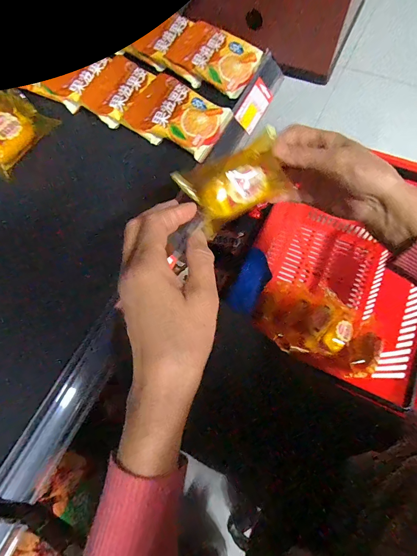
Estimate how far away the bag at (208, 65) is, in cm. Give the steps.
Edges: (178, 36), (251, 78)
Real span ≈ 12.9 cm
Span in pixels = √((251 - 178)² + (78 - 36)²) = 84 px
Focal length ≈ 300 px
Depth = focal length × real span / span in pixels = 300 × 12.9 / 84 = 46.1 cm
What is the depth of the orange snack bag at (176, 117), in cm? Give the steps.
Edges: (135, 96), (216, 142)
Real span ≈ 13.2 cm
Span in pixels = √((216 - 135)² + (142 - 96)²) = 93 px
Depth = focal length × real span / span in pixels = 300 × 13.2 / 93 = 42.6 cm
